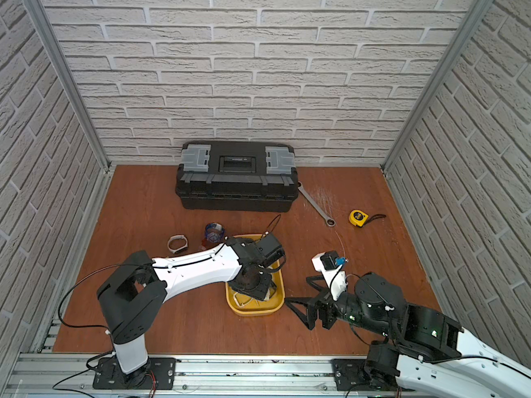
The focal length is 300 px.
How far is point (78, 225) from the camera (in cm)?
108.3
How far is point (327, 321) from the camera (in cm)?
58.9
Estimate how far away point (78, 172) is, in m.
1.065
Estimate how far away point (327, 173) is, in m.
1.220
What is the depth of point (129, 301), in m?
0.481
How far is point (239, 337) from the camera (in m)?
0.821
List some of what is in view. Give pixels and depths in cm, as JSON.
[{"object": "silver combination wrench", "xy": [330, 222], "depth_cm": 105.4}]
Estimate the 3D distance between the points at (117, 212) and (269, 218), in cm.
55.3
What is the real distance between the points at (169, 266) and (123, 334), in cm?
11.9
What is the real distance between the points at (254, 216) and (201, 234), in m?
0.205
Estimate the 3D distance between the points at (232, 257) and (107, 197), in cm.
73.2
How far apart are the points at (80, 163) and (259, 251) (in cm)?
78.1
